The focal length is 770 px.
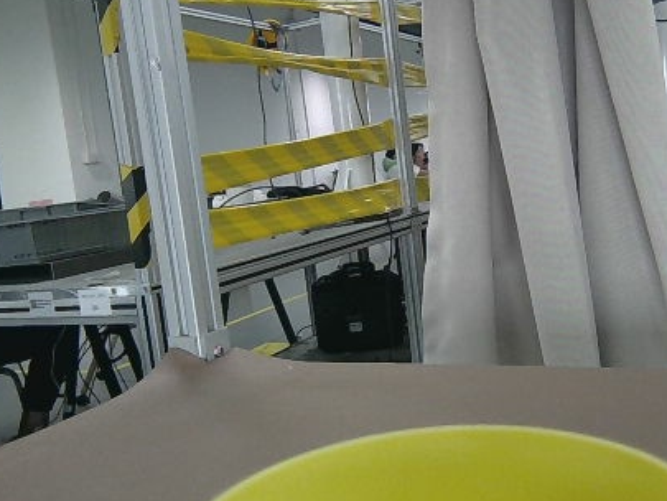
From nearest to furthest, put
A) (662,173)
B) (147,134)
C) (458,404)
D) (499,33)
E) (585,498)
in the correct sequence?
1. (585,498)
2. (458,404)
3. (147,134)
4. (662,173)
5. (499,33)

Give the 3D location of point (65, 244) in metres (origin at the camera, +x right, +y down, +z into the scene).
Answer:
(-0.587, -0.013, 1.740)

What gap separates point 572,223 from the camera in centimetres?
91.4

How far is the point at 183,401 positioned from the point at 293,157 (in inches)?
54.45

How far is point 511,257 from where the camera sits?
99.0 centimetres

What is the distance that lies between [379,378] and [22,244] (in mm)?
1401

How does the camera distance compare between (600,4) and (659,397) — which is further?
(600,4)

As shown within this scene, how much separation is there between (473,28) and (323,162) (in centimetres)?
100.9

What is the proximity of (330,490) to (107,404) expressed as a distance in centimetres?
40.4

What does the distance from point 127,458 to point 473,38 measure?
2.428 ft

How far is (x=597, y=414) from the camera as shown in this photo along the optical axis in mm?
377

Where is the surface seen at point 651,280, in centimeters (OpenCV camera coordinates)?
(38.2, 3.7, 89.4)

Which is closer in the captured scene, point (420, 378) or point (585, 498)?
point (585, 498)

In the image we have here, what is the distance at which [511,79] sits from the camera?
0.93m

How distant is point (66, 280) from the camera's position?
161.5cm

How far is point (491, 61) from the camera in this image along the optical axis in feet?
3.08

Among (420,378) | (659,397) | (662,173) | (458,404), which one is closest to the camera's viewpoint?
(659,397)

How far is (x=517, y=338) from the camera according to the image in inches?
39.40

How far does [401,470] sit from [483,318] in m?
0.89

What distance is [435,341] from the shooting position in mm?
1045

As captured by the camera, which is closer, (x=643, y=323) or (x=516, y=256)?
(x=643, y=323)

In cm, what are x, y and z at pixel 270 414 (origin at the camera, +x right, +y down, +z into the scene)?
(-3.6, 9.5, 45.0)

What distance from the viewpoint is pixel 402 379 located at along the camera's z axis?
480 mm
